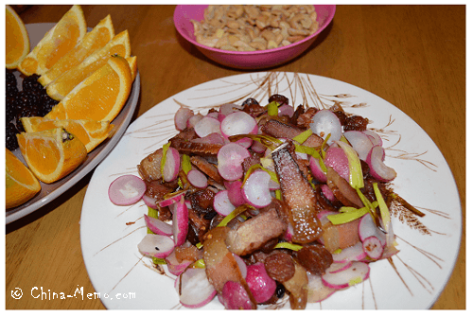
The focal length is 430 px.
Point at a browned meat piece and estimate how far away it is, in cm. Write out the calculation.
Pixel: (297, 196)
Endpoints: (281, 146), (311, 241)
Apparent size = √((311 - 281)² + (241 - 146)²) = 100 px
Actual size ≈ 6.4 cm
Depth = focal length · actual size / apparent size = 430 · 6.4 / 100 = 27.5 cm
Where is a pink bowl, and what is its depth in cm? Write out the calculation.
Pixel: (246, 56)
Endpoints: (178, 31), (310, 43)
Apparent size = √((310 - 178)² + (43 - 31)²) = 133 px
Actual size ≈ 12.1 cm
Depth = focal length · actual size / apparent size = 430 · 12.1 / 133 = 39.1 cm
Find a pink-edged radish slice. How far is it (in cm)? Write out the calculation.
Pixel: (347, 276)
Endpoints: (324, 283), (369, 269)
Apparent size = √((369 - 324)² + (283 - 269)²) = 47 px
Actual size ≈ 2.9 cm
Depth = focal length · actual size / apparent size = 430 · 2.9 / 47 = 26.5 cm
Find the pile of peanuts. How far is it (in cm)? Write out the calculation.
Pixel: (254, 26)
Endpoints: (194, 30), (317, 22)
Apparent size = √((317 - 194)² + (30 - 22)²) = 123 px
Actual size ≈ 12.0 cm
Depth = focal length · actual size / apparent size = 430 · 12.0 / 123 = 42.0 cm
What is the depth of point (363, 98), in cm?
35.2
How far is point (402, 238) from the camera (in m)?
0.276
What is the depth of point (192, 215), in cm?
29.6
